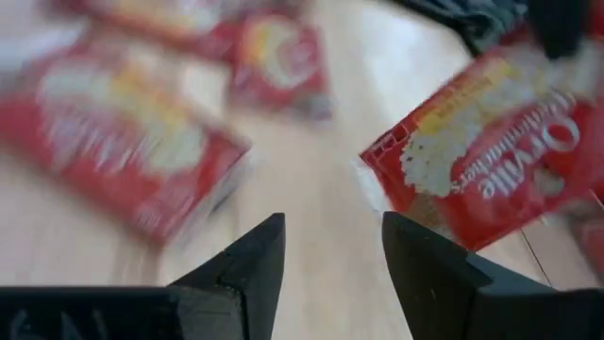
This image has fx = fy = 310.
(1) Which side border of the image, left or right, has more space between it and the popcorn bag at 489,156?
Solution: Left.
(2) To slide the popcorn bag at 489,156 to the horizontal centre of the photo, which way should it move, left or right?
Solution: Left.
